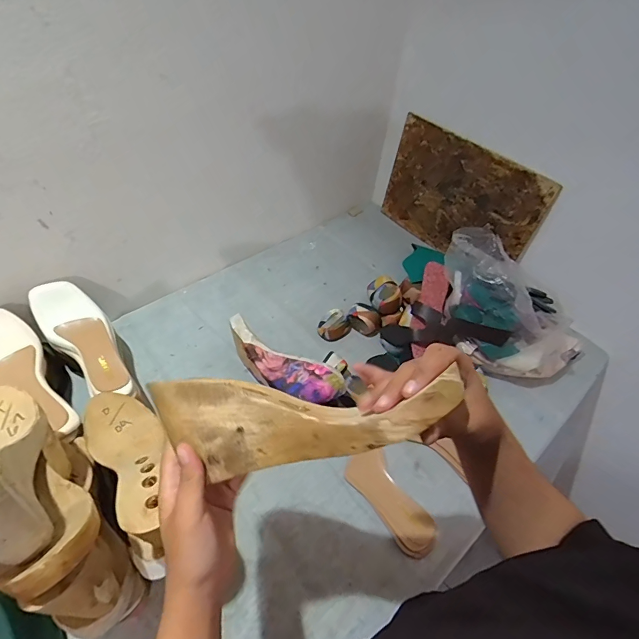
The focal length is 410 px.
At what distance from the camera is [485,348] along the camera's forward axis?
0.717m

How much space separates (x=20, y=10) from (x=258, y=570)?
0.708 m

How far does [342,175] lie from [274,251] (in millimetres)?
258

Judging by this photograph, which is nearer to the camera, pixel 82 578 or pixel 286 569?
pixel 82 578

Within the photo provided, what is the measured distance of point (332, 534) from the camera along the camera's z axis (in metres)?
0.566

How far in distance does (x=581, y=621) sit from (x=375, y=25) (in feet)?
2.996

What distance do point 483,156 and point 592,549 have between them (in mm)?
731

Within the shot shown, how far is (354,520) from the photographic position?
23.21 inches

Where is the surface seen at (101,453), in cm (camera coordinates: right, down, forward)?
(-26.4, 16.3, 49.5)

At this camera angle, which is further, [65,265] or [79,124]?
[65,265]

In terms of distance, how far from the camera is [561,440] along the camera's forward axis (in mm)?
985

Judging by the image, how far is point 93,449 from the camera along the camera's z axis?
0.495 m

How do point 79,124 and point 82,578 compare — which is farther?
point 79,124

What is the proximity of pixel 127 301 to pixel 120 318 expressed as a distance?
3.4cm

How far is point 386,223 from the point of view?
3.518 ft

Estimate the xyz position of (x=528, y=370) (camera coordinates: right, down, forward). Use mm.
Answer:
(364, 89, 710)

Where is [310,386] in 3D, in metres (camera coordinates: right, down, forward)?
(-0.014, 0.102, 0.624)

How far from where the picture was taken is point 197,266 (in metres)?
0.856

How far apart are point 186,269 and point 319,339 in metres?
0.313

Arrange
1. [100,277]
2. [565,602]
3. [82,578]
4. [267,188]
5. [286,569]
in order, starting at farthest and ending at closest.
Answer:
[267,188], [100,277], [286,569], [82,578], [565,602]

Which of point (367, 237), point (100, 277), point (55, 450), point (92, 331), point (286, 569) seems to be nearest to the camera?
point (55, 450)

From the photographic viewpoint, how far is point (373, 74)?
2.806ft

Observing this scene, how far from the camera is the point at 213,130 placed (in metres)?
0.673
